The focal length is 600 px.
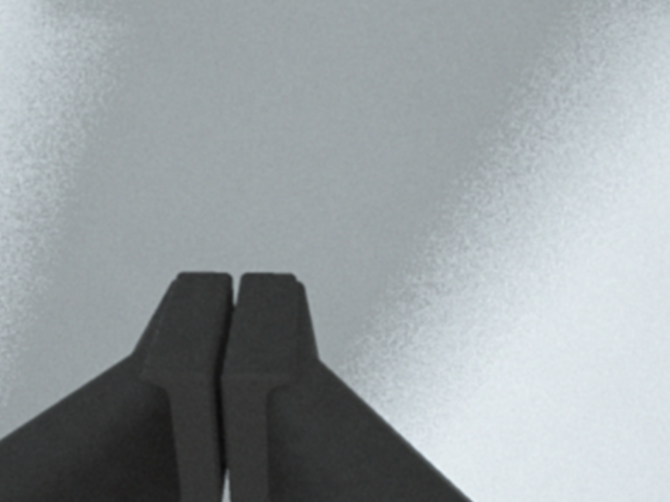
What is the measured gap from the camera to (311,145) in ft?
0.459

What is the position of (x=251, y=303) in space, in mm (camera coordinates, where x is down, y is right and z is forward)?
(7, -12, 84)

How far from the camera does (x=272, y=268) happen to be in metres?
0.155

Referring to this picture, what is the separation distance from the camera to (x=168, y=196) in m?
0.143

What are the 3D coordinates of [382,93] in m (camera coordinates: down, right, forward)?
(-0.036, 0.011, 0.135)

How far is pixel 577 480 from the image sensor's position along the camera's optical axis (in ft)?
0.658

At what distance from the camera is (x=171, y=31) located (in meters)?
0.125

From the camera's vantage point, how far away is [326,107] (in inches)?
5.35

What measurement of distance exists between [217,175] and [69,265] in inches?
1.81

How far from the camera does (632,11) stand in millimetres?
132

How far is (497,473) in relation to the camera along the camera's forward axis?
0.196 meters

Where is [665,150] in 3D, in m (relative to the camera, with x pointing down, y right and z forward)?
(-0.024, 0.078, 0.148)

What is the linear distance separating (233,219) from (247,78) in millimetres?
35

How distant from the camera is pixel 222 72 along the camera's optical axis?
130 mm
